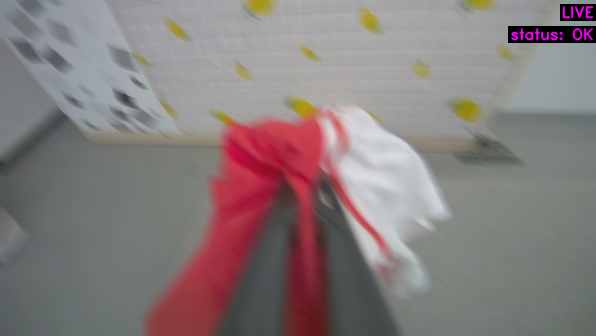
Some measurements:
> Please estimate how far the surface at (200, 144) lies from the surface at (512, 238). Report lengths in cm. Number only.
112.2
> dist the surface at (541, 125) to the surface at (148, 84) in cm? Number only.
170.5
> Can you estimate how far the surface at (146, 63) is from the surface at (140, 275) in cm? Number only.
72.5
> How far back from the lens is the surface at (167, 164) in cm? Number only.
104.9
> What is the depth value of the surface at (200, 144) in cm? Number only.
110.9
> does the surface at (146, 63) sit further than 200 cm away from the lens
no
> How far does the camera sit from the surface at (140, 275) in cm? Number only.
74.5
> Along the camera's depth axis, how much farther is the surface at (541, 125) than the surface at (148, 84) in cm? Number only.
15.4
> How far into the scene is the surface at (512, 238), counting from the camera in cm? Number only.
35.1
